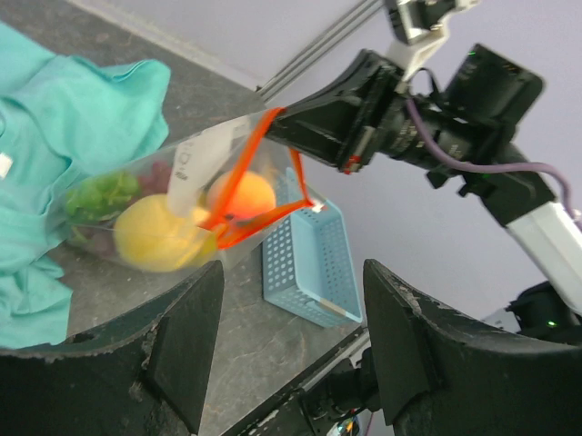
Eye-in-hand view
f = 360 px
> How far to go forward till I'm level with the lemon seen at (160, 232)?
11.1 cm
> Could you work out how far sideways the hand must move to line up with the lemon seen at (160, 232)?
11.8 cm to the left
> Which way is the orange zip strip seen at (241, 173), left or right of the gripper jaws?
Left
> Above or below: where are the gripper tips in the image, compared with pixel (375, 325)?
Above
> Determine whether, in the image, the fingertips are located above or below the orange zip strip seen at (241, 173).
Below
